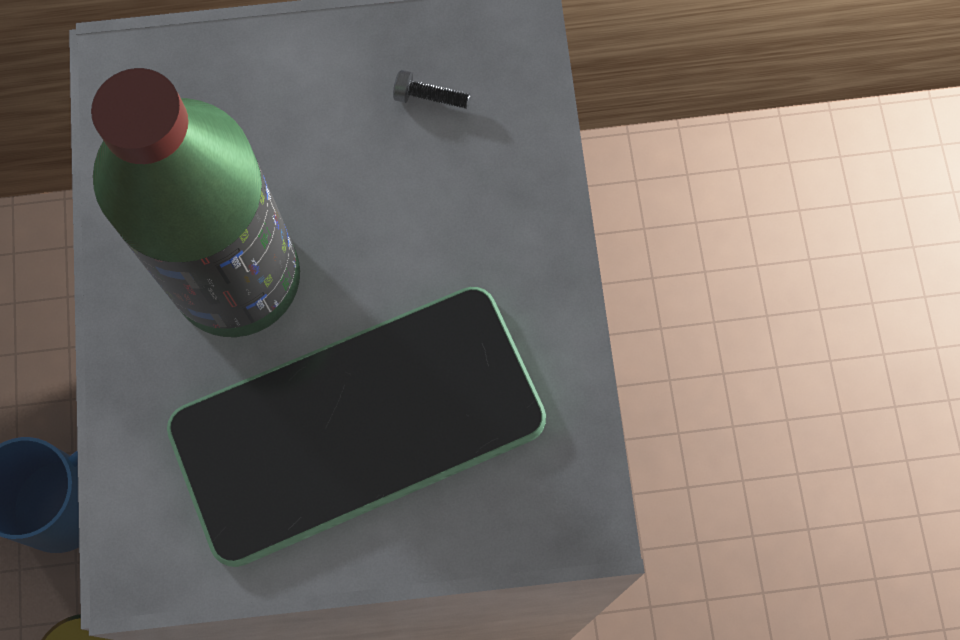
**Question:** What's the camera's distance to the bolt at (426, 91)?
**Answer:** 620 millimeters

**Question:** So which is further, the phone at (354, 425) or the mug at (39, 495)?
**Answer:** the mug

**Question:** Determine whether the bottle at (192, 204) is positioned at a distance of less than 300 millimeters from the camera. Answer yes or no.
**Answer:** no

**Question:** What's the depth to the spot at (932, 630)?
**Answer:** 1130 millimeters

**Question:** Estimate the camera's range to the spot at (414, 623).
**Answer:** 710 millimeters

